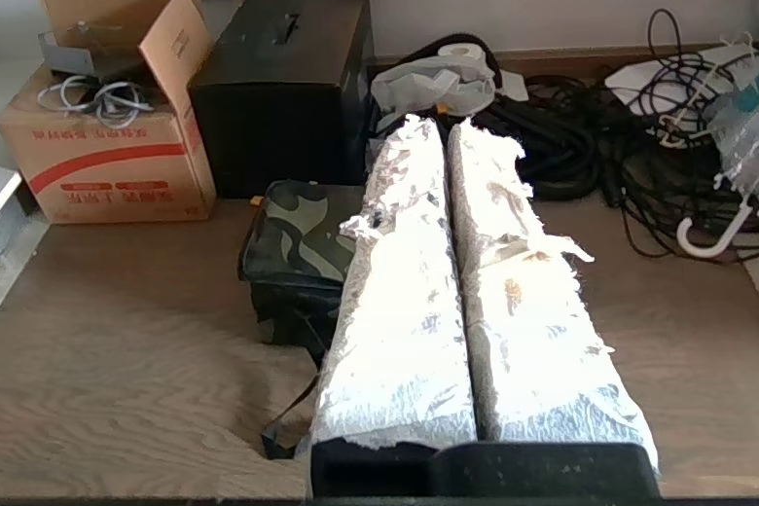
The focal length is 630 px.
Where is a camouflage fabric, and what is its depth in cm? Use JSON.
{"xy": [297, 250], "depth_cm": 83.8}
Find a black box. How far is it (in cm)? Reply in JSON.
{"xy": [280, 85], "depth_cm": 100.8}
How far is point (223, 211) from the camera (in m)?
1.168
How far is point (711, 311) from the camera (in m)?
0.926
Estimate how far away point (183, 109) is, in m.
1.027
